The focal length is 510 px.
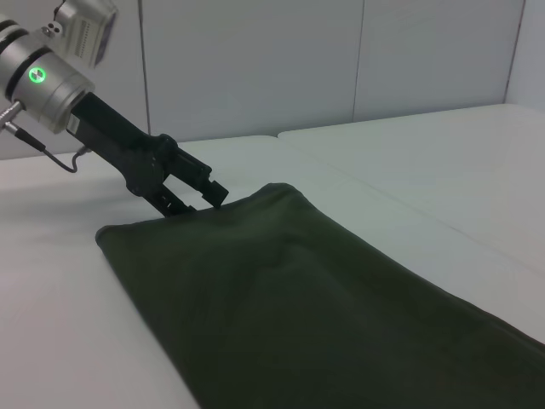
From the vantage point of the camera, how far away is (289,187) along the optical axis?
0.618 metres

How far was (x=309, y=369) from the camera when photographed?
1.109 feet

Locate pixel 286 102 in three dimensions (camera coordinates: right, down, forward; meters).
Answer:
(0.016, -0.183, 0.911)

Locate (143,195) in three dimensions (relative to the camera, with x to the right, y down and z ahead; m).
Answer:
(-0.142, -0.011, 0.547)

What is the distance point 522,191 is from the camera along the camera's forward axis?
0.660m

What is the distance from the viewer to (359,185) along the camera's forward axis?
2.205ft

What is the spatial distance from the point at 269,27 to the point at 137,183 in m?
0.430

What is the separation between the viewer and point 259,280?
1.433 ft

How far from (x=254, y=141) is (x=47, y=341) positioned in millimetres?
546

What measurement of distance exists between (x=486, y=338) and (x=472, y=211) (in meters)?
0.250

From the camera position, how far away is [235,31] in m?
0.820

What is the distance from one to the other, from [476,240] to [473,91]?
0.676 m

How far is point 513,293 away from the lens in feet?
1.427

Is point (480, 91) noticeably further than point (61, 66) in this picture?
Yes

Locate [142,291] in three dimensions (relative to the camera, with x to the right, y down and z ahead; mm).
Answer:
(-108, 69, 415)

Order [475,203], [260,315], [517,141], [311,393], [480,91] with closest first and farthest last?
1. [311,393]
2. [260,315]
3. [475,203]
4. [517,141]
5. [480,91]

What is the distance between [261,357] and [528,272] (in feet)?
0.887

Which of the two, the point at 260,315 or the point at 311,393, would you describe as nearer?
the point at 311,393

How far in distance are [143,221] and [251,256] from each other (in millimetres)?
137

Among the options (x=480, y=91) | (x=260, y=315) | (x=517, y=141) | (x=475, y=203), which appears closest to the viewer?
(x=260, y=315)

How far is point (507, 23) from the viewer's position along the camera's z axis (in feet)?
3.504

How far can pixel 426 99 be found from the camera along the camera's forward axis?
1.055 metres

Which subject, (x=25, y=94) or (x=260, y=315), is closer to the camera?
(x=260, y=315)
